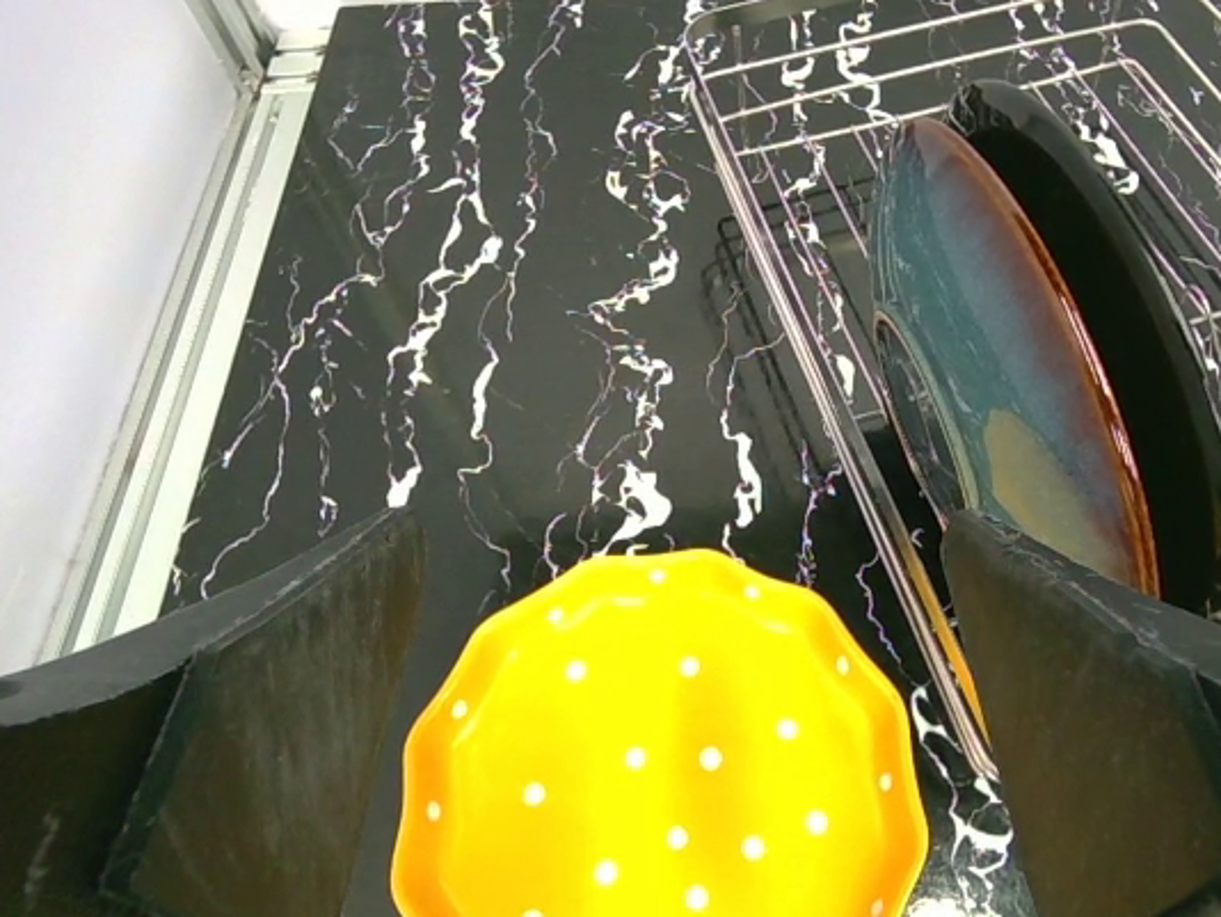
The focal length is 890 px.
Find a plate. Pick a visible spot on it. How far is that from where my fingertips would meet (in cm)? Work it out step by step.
Where the fingertips would meet: pixel (691, 538), depth ~ 14.9 cm
Plate: pixel (668, 780), depth ~ 34.4 cm
Forward = object depth - fingertip depth = 34.4 - 14.9 = 19.5 cm
Right of the fingertips ~ -1.1 cm
Down from the fingertips ~ 11.9 cm
Straight-line distance = sqrt(forward**2 + right**2 + down**2) = sqrt(19.5**2 + (-1.1)**2 + 11.9**2) = 22.9 cm
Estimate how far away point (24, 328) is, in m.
0.468
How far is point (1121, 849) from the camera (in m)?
0.090
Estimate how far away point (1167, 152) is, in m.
0.554
